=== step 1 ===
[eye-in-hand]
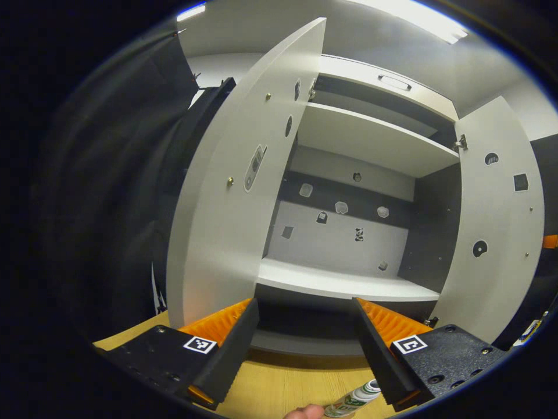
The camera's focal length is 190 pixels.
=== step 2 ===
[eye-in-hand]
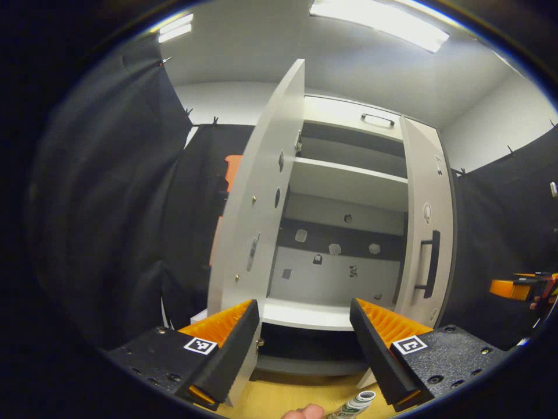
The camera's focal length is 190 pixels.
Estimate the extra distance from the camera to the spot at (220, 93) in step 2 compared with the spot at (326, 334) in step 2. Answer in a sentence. I'd say 141.5 cm.
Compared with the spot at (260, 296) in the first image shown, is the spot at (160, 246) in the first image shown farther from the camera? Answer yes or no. Yes
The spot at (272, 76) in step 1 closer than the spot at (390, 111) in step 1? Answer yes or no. Yes
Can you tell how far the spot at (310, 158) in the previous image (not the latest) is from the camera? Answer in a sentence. The depth is 62.6 cm.
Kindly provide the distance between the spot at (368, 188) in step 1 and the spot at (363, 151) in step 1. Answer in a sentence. The distance is about 15.6 cm.
